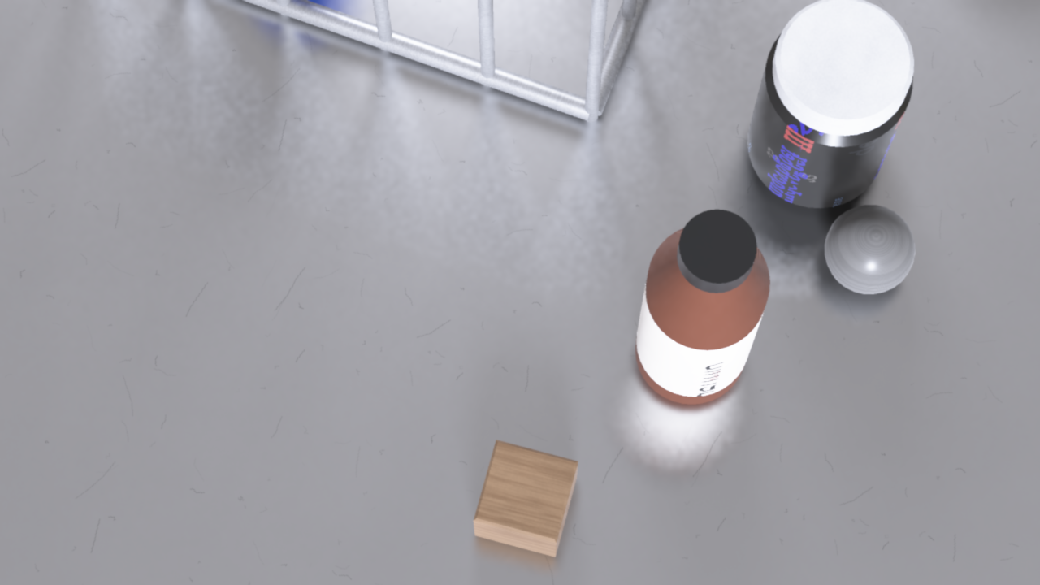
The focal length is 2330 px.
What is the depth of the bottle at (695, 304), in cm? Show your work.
Actual size ≈ 4.8 cm
Edge pixels: (644, 292), (759, 320)
Size in pixels = √((759 − 644)² + (320 − 292)²) = 118 px
Distance from the camera = focal length × actual size / size in pixels = 2330 × 4.8 / 118 = 94.8 cm
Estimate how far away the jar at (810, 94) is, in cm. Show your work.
Actual size ≈ 6.1 cm
Edge pixels: (763, 74), (896, 131)
Size in pixels = √((896 − 763)² + (131 − 74)²) = 145 px
Distance from the camera = focal length × actual size / size in pixels = 2330 × 6.1 / 145 = 98.0 cm
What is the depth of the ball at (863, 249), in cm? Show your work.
Actual size ≈ 3.9 cm
Edge pixels: (825, 249), (914, 249)
Size in pixels = 914 − 825 = 89 px
Distance from the camera = focal length × actual size / size in pixels = 2330 × 3.9 / 89 = 102.1 cm
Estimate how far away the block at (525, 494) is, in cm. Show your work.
Actual size ≈ 4.3 cm
Edge pixels: (512, 545), (537, 451)
Size in pixels = √((537 − 512)² + (545 − 451)²) = 97 px
Distance from the camera = focal length × actual size / size in pixels = 2330 × 4.3 / 97 = 103.3 cm
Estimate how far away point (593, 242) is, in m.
1.058
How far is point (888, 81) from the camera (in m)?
0.965
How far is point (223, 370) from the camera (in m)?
1.041
